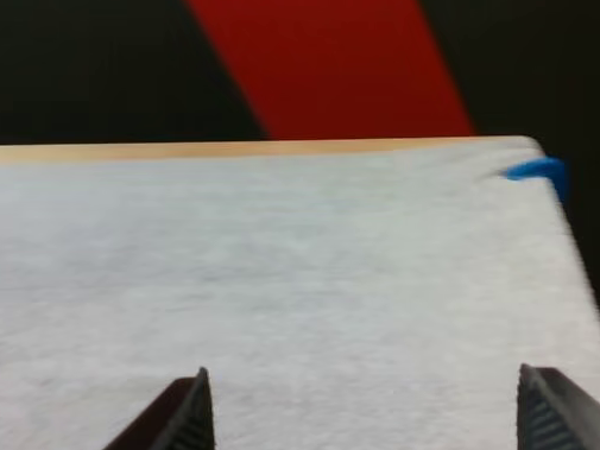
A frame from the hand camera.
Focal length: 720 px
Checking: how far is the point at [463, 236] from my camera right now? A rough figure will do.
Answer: 60 cm
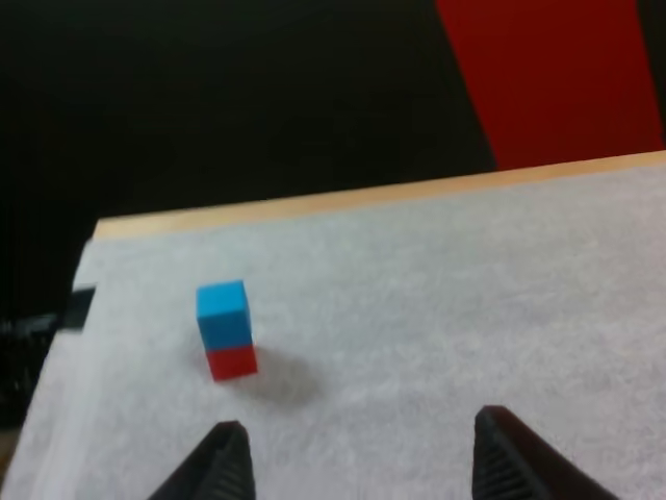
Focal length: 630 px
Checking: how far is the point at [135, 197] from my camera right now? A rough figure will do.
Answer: 102 cm
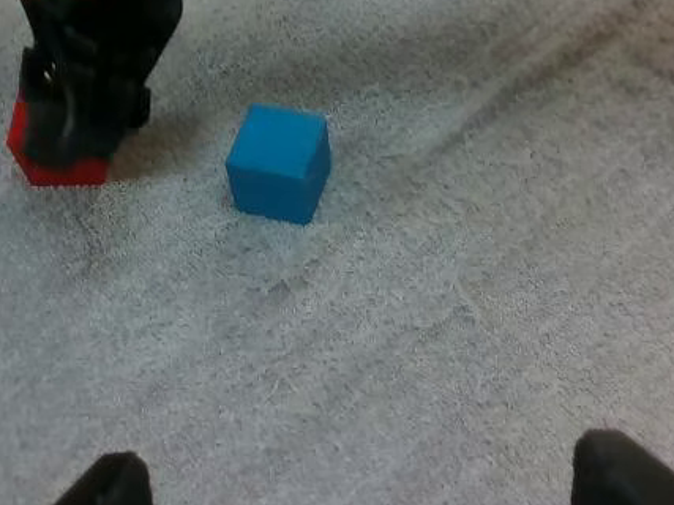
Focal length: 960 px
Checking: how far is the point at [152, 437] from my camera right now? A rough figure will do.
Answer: 42 cm
